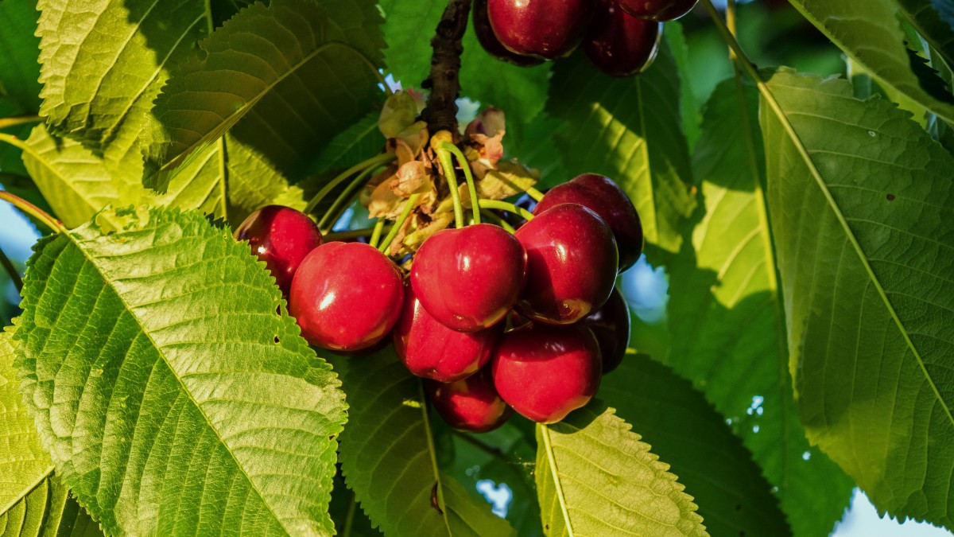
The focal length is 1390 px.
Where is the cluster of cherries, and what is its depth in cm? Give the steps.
Location: (473, 300)
Endpoints: (278, 286), (628, 312)
Span in pixels = sqrt((628 - 278)^2 + (312 - 286)^2) = 351 px
Actual span: about 6.9 cm
Depth = focal length * actual span / span in pixels = 1390 * 6.9 / 351 = 27.3 cm
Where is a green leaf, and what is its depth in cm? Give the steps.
Location: (176, 381)
Endpoints: (48, 238), (323, 533)
Span in pixels = sqrt((323 - 48)^2 + (533 - 238)^2) = 403 px
Actual span: about 7.4 cm
Depth = focal length * actual span / span in pixels = 1390 * 7.4 / 403 = 25.5 cm
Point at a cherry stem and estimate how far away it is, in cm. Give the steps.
Location: (345, 176)
Endpoints: (304, 208), (389, 153)
Span in pixels = sqrt((389 - 304)^2 + (208 - 153)^2) = 101 px
Actual span: about 2.2 cm
Depth = focal length * actual span / span in pixels = 1390 * 2.2 / 101 = 30.3 cm
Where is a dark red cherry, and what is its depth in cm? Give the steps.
Location: (566, 265)
Endpoints: (555, 324), (577, 204)
Span in pixels = sqrt((577 - 555)^2 + (324 - 204)^2) = 122 px
Actual span: about 2.3 cm
Depth = focal length * actual span / span in pixels = 1390 * 2.3 / 122 = 26.2 cm
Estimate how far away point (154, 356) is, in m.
0.256
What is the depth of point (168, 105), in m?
0.274
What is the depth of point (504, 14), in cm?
30.0
